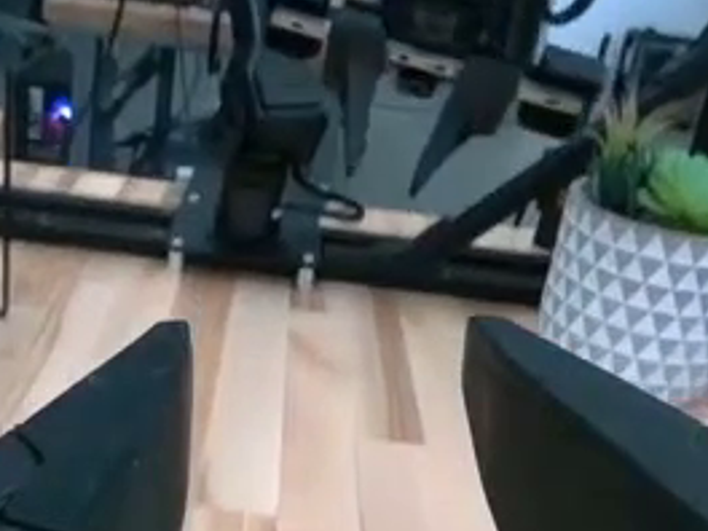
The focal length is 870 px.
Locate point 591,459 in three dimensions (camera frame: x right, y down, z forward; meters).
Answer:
(0.020, 0.016, 0.078)

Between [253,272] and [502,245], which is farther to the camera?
[502,245]

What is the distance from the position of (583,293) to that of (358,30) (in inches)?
10.95

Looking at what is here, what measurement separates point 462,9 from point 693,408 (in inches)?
13.85

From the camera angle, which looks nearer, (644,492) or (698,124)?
(644,492)

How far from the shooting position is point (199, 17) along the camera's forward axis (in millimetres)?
1938

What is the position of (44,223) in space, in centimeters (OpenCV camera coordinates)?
(-26.2, -3.5, 70.6)

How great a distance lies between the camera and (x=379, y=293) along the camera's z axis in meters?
0.728

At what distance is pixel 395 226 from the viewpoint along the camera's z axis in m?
0.864

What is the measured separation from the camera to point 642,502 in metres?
0.071

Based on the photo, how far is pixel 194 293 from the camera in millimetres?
669

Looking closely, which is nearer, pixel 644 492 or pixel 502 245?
pixel 644 492

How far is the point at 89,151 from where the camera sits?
220.8 centimetres

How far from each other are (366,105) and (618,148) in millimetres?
259

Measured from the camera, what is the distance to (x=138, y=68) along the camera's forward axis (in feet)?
8.874

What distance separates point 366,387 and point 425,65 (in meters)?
0.229

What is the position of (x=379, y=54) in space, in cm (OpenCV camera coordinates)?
(1.2, -11.1, 45.5)

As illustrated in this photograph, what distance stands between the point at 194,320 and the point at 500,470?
553mm

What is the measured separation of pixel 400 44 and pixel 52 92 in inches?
95.81

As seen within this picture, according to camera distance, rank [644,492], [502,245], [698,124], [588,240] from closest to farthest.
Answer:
[644,492] → [588,240] → [698,124] → [502,245]

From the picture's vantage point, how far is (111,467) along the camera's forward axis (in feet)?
0.221

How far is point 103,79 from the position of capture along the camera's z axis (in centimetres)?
216.9

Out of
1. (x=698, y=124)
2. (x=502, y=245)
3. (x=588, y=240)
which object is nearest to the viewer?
(x=588, y=240)
